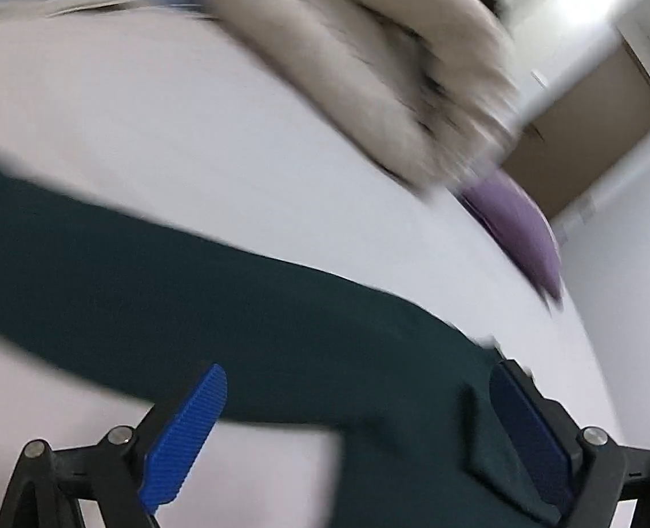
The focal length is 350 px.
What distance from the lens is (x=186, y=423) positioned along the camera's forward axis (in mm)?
85

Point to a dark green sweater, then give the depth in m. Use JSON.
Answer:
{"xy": [220, 302], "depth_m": 0.221}

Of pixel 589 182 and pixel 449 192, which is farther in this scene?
pixel 589 182

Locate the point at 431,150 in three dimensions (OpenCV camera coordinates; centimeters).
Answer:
(18.1, -19.5, 55.7)

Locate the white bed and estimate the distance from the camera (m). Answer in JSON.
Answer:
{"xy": [128, 113], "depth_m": 0.273}

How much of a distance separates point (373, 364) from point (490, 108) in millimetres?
472

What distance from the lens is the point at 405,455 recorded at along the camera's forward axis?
0.748 feet

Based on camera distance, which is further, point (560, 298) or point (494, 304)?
point (560, 298)

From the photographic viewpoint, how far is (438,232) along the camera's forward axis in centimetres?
56.9

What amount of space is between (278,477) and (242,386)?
2.28 inches

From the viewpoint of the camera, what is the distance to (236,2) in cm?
52.6

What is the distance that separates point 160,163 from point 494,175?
0.86 m

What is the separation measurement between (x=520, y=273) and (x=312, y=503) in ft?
2.59

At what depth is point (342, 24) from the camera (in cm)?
53.8

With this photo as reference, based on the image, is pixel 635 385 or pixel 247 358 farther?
pixel 635 385

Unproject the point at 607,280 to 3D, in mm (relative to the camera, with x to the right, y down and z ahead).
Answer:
(1672, 105, 1578)

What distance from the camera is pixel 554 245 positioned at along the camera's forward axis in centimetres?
79.3

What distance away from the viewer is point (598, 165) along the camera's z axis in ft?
6.30

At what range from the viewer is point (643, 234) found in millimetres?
1486
